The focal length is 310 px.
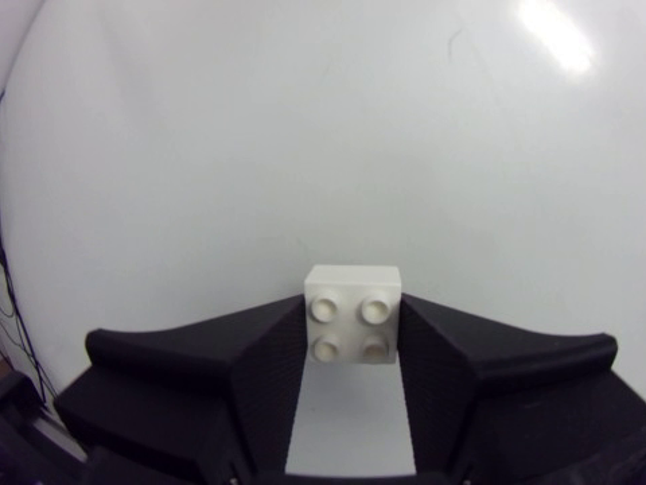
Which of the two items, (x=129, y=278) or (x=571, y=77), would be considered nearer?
(x=571, y=77)

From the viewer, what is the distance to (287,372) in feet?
0.258

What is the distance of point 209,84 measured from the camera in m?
0.149

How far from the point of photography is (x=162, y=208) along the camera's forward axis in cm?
17.3

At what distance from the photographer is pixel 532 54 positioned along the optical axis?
0.102m

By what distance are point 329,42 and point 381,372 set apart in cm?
17.5

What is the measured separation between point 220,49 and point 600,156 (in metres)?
0.217

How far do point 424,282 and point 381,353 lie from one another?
0.054 m

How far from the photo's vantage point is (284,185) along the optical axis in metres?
0.148

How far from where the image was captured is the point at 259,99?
0.469ft

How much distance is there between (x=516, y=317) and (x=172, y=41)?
0.262m

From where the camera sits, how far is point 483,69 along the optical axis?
11.1cm

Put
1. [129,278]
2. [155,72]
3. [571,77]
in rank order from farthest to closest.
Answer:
[129,278], [155,72], [571,77]

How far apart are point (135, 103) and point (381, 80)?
0.544ft

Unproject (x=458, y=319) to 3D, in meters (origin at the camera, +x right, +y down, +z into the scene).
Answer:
(0.033, 0.020, 0.068)

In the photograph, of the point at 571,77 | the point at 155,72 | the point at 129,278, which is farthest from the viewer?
the point at 129,278

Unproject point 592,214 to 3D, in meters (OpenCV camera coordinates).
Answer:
(0.135, -0.011, 0.108)

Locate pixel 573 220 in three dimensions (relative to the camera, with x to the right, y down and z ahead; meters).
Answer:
(0.122, -0.009, 0.112)

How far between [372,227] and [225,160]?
8.5 cm

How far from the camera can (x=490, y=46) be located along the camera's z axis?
0.352ft

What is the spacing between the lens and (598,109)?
0.316 ft

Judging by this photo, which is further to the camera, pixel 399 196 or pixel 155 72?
pixel 155 72

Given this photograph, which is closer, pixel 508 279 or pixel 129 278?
pixel 508 279
